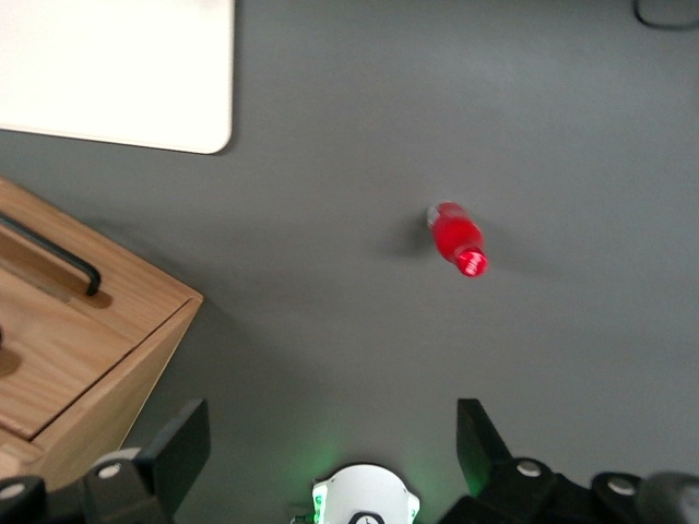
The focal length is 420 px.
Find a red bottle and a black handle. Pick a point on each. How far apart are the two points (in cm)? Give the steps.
Red bottle: at (457, 235), depth ≈ 45.3 cm
Black handle: at (6, 221), depth ≈ 47.9 cm
Offset across the image ≈ 51.2 cm
Depth offset = 47.9 - 45.3 = 2.6 cm
Total distance = √(offset across the image² + depth offset²) = √(51.2² + 2.6²) = 51.3 cm
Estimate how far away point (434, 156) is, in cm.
55.8
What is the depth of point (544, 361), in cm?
65.0
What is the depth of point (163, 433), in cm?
11.9
